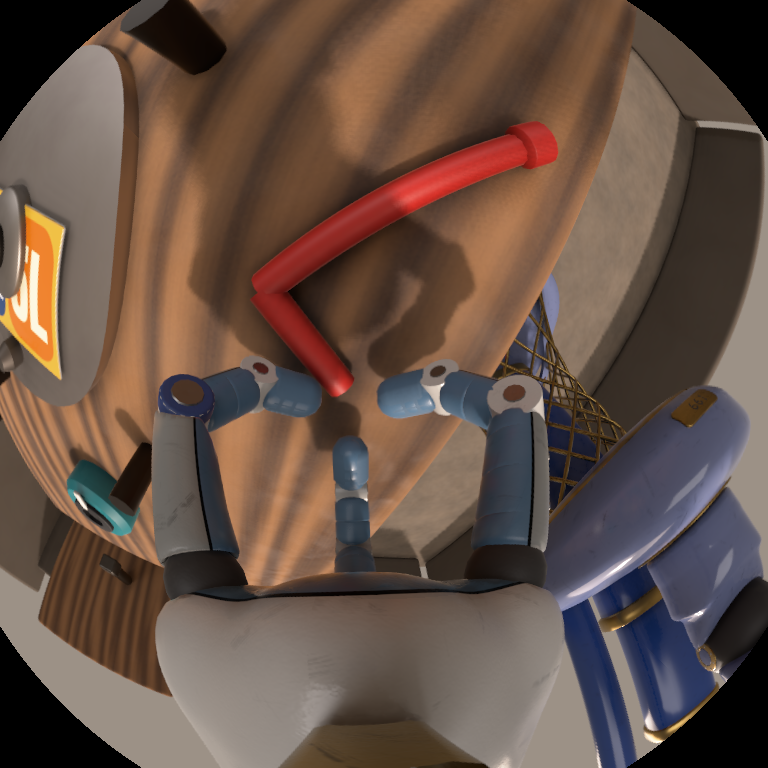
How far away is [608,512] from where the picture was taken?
0.470 feet

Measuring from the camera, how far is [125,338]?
100mm

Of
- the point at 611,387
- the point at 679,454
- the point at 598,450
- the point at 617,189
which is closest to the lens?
the point at 679,454

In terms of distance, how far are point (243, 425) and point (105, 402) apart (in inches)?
4.55

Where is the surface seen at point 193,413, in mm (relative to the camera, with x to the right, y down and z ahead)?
(-51, 8, 61)

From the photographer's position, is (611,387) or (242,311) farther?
(611,387)

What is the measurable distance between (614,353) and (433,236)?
1.59 m

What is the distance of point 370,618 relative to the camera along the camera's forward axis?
0.84 inches

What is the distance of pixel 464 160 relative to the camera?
0.227ft

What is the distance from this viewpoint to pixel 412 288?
0.11 meters

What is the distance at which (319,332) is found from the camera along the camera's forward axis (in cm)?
11.6

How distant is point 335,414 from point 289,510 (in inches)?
4.12

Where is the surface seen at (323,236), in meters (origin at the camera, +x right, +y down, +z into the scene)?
(-0.021, -0.050, 0.082)

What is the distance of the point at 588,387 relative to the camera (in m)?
1.21

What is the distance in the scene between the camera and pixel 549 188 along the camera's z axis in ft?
0.28

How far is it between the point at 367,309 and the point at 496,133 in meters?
0.10

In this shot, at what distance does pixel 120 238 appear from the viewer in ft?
0.22

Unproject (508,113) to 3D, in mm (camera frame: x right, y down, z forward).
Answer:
(53, -115, 67)

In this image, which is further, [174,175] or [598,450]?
[598,450]

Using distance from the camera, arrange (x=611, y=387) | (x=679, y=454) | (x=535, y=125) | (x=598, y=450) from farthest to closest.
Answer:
1. (x=611, y=387)
2. (x=598, y=450)
3. (x=679, y=454)
4. (x=535, y=125)

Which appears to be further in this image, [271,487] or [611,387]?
[611,387]

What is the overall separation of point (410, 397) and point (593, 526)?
196 millimetres

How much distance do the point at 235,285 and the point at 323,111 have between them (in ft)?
0.27
